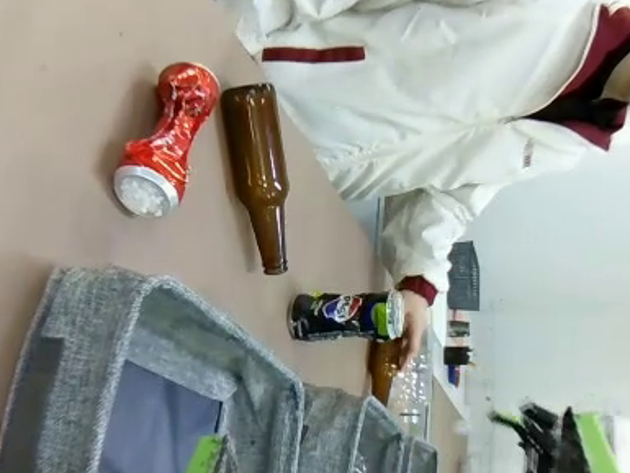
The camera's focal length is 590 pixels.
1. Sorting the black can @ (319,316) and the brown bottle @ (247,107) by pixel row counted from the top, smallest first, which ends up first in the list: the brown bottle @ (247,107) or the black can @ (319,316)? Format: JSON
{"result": "the brown bottle"}
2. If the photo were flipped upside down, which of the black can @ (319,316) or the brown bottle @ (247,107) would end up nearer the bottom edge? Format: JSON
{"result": "the brown bottle"}
